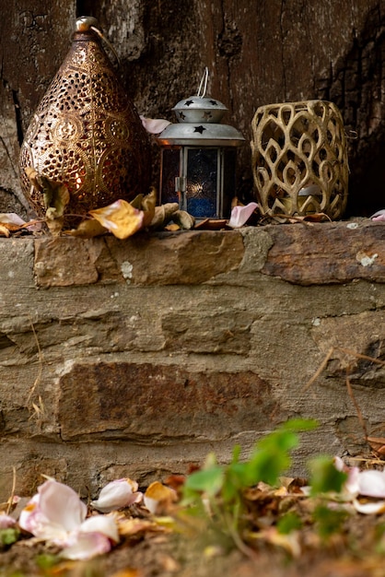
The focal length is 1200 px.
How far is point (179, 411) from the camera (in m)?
1.607
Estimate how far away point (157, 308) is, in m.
1.590
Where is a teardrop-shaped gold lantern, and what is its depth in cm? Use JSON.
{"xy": [87, 131], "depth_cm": 162.1}
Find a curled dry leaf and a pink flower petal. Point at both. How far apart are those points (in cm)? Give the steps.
Curled dry leaf: pixel (120, 218), depth ≈ 155.4 cm
Pink flower petal: pixel (62, 505), depth ≈ 145.6 cm
Gap in the image plane ≈ 36.0 cm
Depth gap = 155.4 − 145.6 = 9.8 cm
Straight-line distance = √(gap in the image plane² + depth gap²) = √(36.0² + 9.8²) = 37.3 cm
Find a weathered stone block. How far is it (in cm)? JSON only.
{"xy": [159, 403], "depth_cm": 160.3}
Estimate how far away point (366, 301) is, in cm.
158.9
